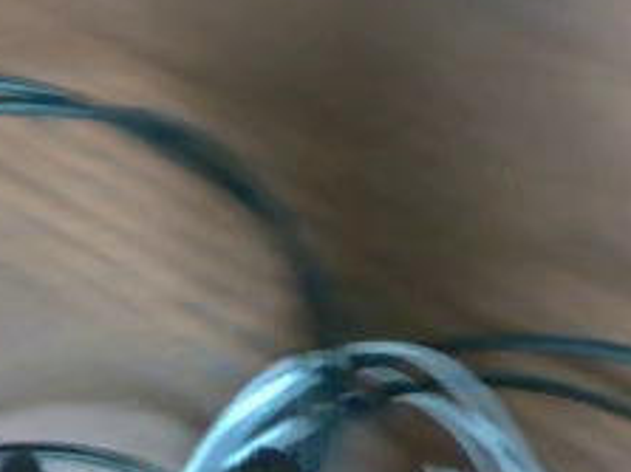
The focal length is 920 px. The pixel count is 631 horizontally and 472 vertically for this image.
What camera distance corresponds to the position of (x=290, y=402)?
0.277 m

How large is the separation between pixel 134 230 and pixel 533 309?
126 mm

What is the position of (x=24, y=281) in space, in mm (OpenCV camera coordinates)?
(-90, 14, 276)

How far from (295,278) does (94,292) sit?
0.062 meters

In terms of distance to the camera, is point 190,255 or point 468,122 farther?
point 468,122

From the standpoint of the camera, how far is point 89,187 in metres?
0.284

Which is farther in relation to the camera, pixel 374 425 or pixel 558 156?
pixel 558 156

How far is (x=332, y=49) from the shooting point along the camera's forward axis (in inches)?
12.02

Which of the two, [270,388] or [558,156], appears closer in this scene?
[270,388]

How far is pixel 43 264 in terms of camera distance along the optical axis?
27.8 centimetres

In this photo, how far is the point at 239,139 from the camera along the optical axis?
0.969ft

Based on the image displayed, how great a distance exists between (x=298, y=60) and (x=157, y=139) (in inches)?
2.11

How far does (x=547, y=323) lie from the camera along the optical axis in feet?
0.994

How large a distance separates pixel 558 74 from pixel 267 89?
9.6cm

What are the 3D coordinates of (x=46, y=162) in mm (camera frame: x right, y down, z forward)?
(-86, -23, 283)

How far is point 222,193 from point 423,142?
67 millimetres

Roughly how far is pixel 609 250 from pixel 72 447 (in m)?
0.178

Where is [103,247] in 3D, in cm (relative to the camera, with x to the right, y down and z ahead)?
(-6.7, 0.4, 28.2)

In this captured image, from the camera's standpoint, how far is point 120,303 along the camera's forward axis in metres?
0.280

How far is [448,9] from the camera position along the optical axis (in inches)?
12.38

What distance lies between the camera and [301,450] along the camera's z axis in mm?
279
